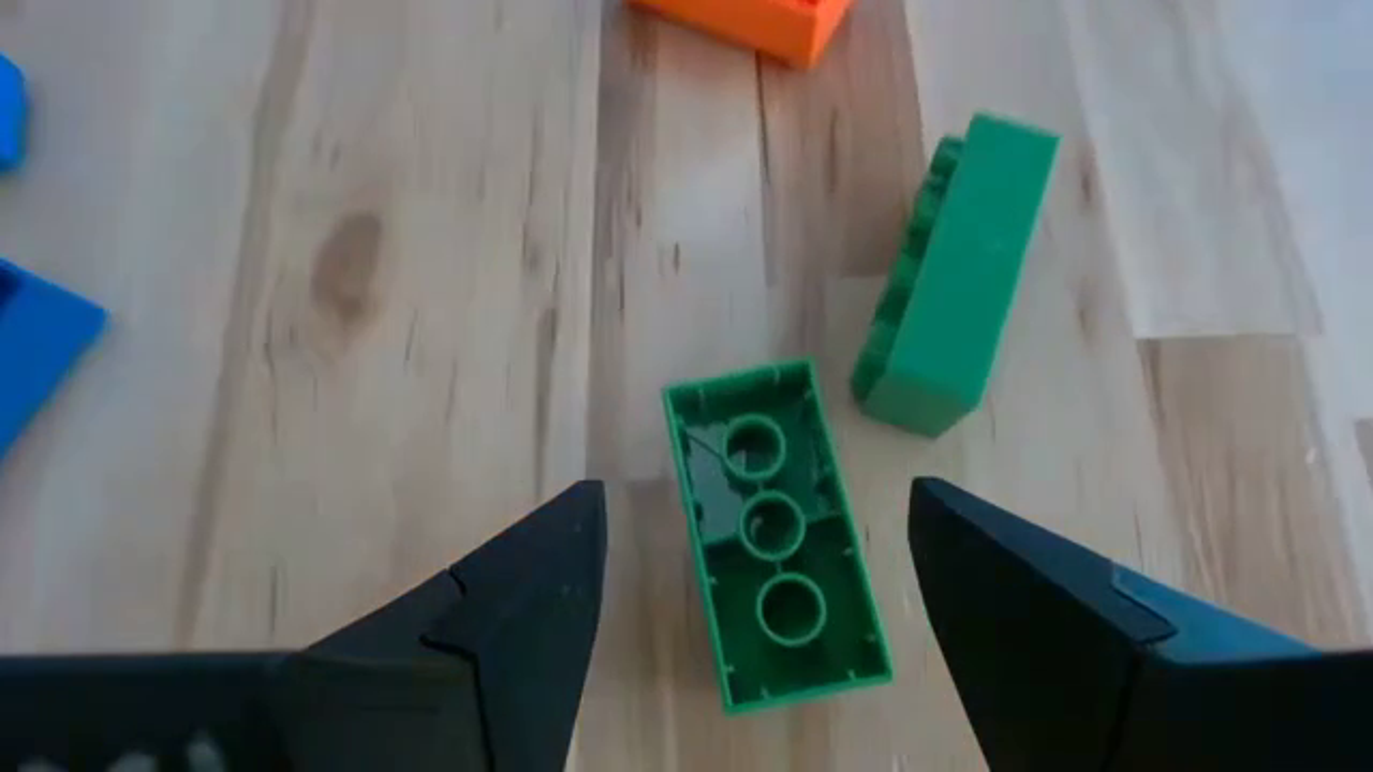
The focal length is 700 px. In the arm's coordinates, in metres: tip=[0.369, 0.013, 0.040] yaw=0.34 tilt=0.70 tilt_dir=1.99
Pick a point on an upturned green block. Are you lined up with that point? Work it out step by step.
Upturned green block: pixel (775, 537)
Where the gripper would land, going straight down: (761, 531)
Offset right in the image: about 0.003 m
Offset up in the image: about -0.001 m
Image right, in the arm's axes = (cos(yaw), sin(yaw)) = (cos(0.34), sin(0.34)) = (0.943, 0.333)
Image up, in the arm's axes = (-sin(yaw), cos(yaw)) = (-0.333, 0.943)
Move = offset right * image right + offset up * image up = 0.003 * (0.943, 0.333) + (-0.001) * (-0.333, 0.943) = (0.003, 0.000) m
Goal = tip + move = (0.369, 0.013) + (0.003, 0.000) = (0.372, 0.013) m
Length of the move = sqrt(0.003^2 + 0.000^2) = 0.003 m
Lined up (within 0.02 m)? 0.003 < 0.02, so yes
